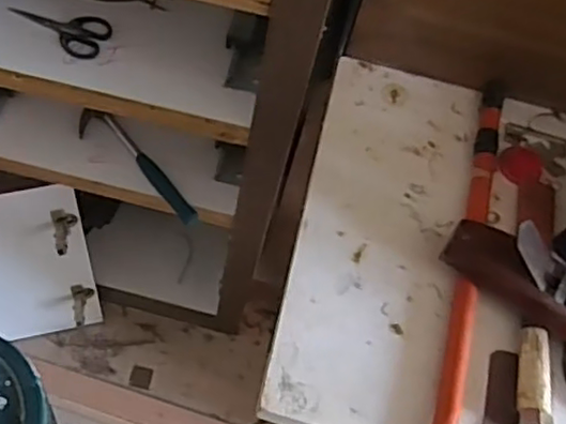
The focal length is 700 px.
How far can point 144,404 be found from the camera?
52.45 inches

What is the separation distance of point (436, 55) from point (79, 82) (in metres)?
0.399

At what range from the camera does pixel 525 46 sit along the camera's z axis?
2.398 ft

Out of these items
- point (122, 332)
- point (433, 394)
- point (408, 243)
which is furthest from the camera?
point (122, 332)

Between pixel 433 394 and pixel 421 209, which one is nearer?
pixel 433 394

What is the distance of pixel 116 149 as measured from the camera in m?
1.023

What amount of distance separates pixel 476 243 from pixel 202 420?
838 millimetres

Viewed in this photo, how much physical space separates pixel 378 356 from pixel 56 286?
0.811 meters

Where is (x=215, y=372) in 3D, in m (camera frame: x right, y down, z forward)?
(-0.136, 0.314, 1.362)

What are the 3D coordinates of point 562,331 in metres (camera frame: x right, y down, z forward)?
(0.237, 0.103, 0.643)

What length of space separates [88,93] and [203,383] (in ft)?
2.403

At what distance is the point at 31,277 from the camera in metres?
1.234

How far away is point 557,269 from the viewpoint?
2.122ft

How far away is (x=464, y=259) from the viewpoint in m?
0.652

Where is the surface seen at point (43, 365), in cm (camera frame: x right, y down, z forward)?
(-47.2, 30.2, 131.9)

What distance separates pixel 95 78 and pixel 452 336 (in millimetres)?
480

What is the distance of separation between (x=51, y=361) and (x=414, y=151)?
902 millimetres

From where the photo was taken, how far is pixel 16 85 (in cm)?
80.8

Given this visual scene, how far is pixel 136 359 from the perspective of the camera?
1.369m

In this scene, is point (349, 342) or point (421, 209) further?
point (421, 209)

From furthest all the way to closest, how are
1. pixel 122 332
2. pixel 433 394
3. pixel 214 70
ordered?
1. pixel 122 332
2. pixel 214 70
3. pixel 433 394

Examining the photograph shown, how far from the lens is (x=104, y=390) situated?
132.7 cm

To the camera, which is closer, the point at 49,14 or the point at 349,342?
the point at 349,342
